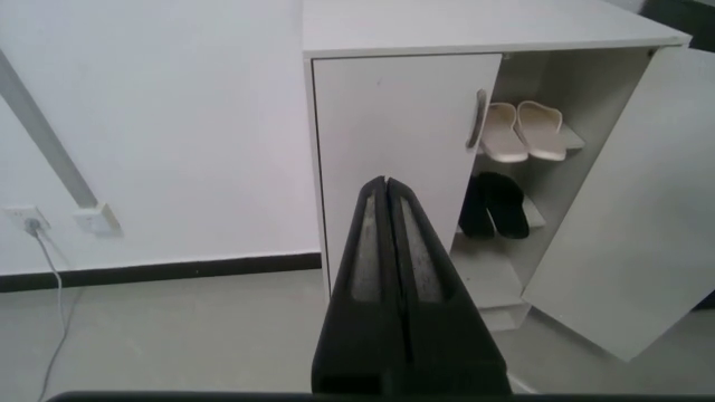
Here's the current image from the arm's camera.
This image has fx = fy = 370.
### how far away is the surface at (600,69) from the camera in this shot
21.9 inches

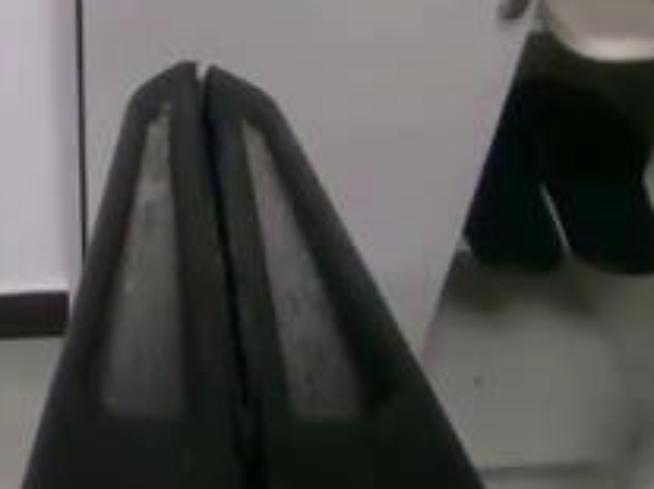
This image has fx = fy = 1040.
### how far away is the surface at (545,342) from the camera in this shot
37.6 inches

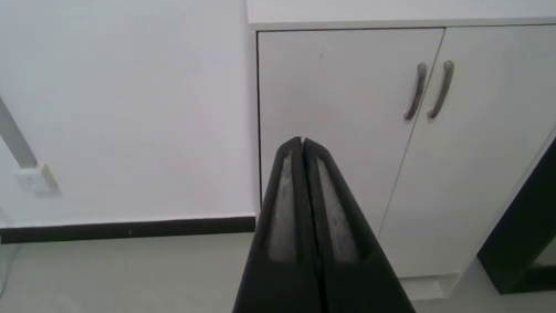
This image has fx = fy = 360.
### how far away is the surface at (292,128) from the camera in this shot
19.2 inches

